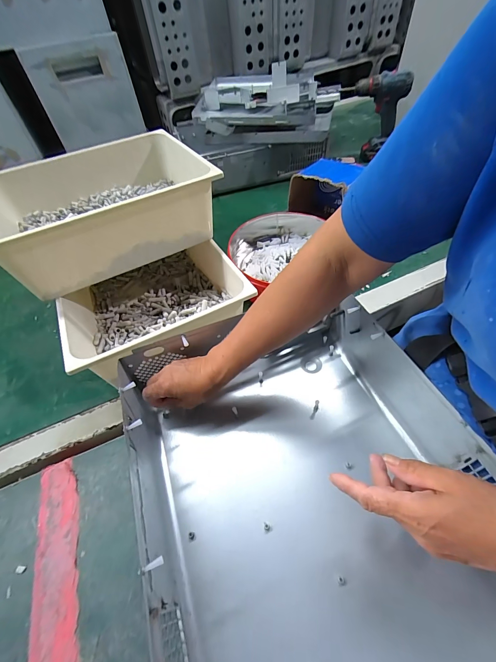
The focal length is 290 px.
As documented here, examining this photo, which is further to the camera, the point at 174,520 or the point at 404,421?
the point at 404,421

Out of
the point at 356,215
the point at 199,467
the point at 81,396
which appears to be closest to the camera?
the point at 356,215

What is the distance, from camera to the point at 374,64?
1375 mm

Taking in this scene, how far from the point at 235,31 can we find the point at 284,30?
0.795 ft

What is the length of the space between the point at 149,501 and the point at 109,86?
1125 millimetres

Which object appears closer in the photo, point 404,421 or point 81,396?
point 404,421

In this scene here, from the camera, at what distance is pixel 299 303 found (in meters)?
0.313

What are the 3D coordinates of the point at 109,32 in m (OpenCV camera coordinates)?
(-0.373, -0.803, 0.804)

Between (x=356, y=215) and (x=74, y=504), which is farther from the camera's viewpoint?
(x=74, y=504)

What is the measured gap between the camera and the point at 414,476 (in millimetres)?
238

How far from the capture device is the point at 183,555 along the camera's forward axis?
0.321 metres

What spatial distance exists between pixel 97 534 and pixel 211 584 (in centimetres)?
14.5

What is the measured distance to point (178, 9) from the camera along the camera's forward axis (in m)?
0.818

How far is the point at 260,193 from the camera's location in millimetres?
859

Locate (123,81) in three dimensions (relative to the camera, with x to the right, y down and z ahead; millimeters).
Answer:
(-375, -748, 894)

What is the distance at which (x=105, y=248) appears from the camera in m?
0.437

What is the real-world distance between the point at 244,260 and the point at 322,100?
0.621 metres

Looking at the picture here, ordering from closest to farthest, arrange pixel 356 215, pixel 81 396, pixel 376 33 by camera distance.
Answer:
pixel 356 215
pixel 81 396
pixel 376 33

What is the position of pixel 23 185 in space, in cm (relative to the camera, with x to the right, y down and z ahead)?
(-39.3, -25.4, 51.9)

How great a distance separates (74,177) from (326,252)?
522mm

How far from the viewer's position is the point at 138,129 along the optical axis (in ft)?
3.351

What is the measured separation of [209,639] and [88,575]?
0.145 meters

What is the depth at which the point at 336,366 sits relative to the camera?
465mm
